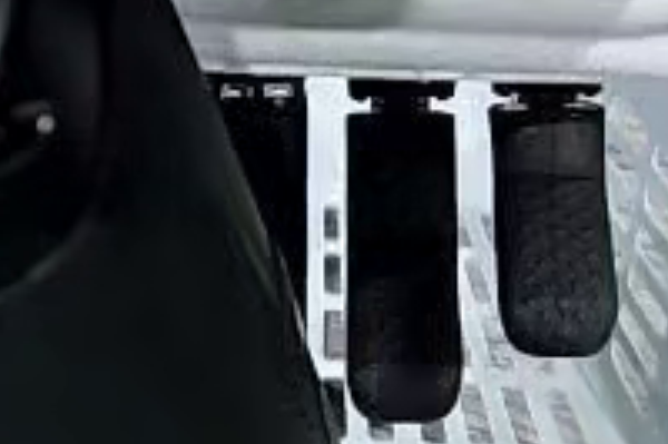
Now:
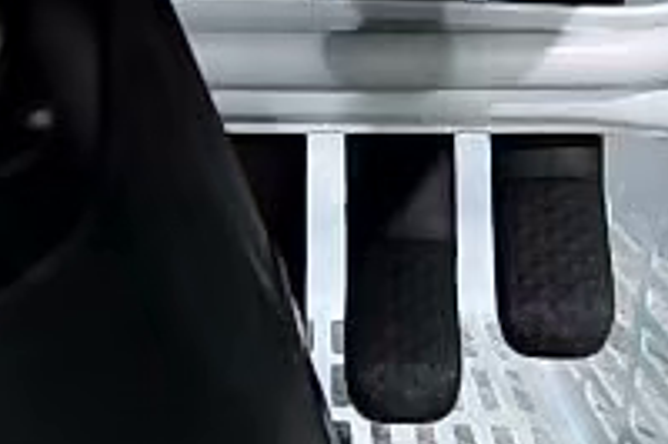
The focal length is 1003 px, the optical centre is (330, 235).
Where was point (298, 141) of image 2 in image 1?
moved
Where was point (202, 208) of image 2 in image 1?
on the gripper
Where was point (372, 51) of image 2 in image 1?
moved
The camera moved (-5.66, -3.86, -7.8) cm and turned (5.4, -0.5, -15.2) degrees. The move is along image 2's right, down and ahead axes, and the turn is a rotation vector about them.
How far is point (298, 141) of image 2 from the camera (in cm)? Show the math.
Match in image 1: it moved, so can't triangulate
Depth ≈ 11.0 cm
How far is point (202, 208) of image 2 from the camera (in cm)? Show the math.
Match in image 1: it moves with the camera, so can't triangulate
Depth ≈ 6.9 cm
